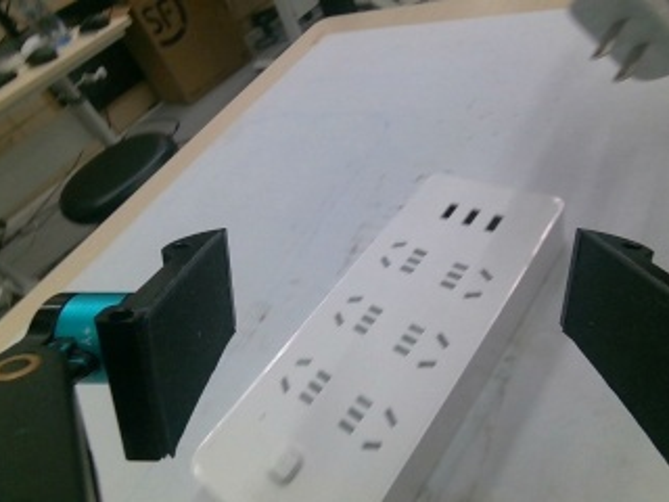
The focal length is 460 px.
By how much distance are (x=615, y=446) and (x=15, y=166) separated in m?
2.034

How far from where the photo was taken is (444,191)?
27.5 cm

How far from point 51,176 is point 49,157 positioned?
0.072 m

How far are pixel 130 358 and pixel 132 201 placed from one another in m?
0.461

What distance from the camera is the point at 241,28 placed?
2700mm

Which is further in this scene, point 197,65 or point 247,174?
point 197,65

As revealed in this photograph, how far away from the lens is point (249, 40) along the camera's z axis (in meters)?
2.761

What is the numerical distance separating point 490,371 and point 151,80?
2.819m

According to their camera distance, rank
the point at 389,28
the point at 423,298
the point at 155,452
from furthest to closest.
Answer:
the point at 389,28
the point at 423,298
the point at 155,452

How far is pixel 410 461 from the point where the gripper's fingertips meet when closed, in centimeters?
10.2

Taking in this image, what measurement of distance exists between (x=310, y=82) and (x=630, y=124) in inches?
13.44

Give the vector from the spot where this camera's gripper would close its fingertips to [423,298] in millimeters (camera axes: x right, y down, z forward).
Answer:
(29, 16, 113)

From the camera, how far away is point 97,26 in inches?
56.11

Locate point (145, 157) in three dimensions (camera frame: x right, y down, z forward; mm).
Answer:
(-457, -226, 1122)

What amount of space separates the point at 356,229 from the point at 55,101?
183.8cm

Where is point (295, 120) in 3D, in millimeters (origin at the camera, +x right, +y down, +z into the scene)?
(-39, -136, 474)

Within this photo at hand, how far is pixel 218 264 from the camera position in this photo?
0.101 meters

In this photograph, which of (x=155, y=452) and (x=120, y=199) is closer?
(x=155, y=452)

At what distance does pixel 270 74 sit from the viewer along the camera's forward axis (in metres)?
0.589

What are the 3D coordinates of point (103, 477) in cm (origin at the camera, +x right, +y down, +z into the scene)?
(-12.6, 12.5, 25.4)

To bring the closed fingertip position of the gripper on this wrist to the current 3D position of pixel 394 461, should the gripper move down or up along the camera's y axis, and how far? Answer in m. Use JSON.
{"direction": "down", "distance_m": 0.075}

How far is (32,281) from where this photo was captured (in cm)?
161.2

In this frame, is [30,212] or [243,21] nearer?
[30,212]

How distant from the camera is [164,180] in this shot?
0.486 meters

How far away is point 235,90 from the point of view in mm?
2469

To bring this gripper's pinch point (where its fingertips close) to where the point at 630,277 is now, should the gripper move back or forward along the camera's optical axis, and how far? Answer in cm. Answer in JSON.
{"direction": "back", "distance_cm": 3.2}

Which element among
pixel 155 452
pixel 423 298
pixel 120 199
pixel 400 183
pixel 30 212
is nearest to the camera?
pixel 155 452
